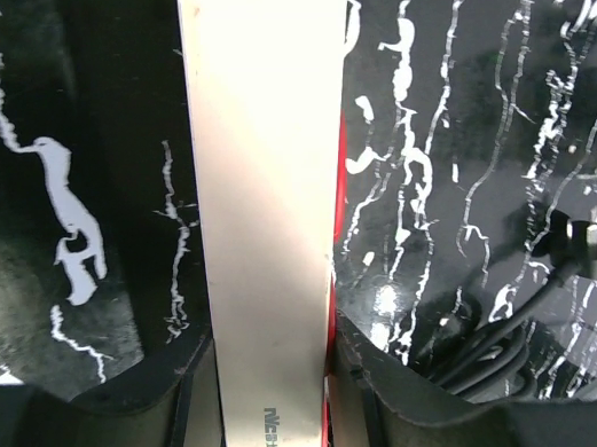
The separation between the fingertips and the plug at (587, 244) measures 231 mm.
